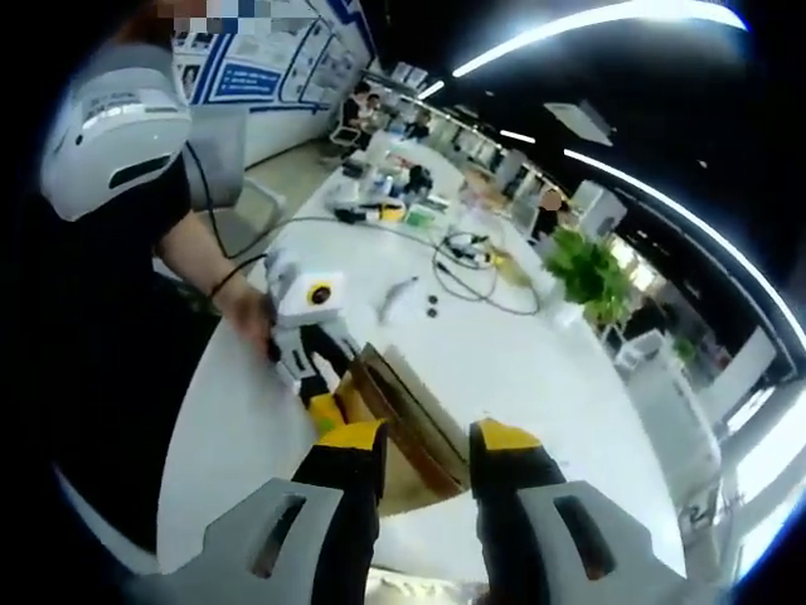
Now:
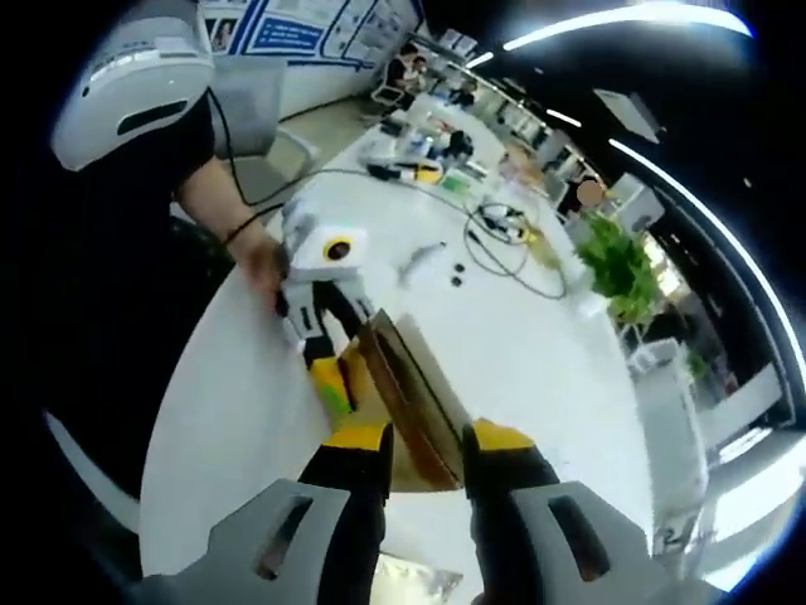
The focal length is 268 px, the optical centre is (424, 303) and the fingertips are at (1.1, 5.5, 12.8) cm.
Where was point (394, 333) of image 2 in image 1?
[383, 363]
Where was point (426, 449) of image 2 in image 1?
[427, 462]
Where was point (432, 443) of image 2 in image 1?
[432, 455]
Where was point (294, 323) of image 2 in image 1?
[287, 366]
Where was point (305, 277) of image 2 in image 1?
[292, 323]
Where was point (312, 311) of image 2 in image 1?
[303, 354]
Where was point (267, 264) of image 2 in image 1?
[254, 313]
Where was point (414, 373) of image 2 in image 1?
[406, 396]
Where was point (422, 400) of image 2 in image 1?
[416, 418]
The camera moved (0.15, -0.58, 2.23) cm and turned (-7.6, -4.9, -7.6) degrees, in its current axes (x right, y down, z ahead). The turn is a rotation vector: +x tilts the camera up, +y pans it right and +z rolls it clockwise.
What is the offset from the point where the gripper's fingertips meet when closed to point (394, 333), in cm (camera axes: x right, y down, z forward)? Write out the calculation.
Match in image 1: (383, 363)
Lens distortion: too large to triangulate
Depth by eye ≈ 16.7 cm
Right of the camera = (x - centre x) · depth / focal length = (394 - 424) · 16.7 / 268 = -1.9 cm
Down from the camera = (y - centre y) · depth / focal length = (333 - 303) · 16.7 / 268 = 1.9 cm
Offset = (right, down, depth) - fingertips = (-1.9, 1.9, 16.7) - (1.1, 5.5, 12.8) = (-3.0, -3.6, 3.9) cm
Between the fingers? no
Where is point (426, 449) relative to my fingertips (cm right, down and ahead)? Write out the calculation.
Match in image 1: (427, 462)
Lens distortion: too large to triangulate
Depth by eye ≈ 13.9 cm
Right of the camera ≈ 0.1 cm
Down from the camera ≈ 8.5 cm
Offset = (right, down, depth) - fingertips = (0.1, 8.5, 13.9) - (1.1, 5.5, 12.8) = (-1.0, 3.0, 1.1) cm
Between the fingers? no
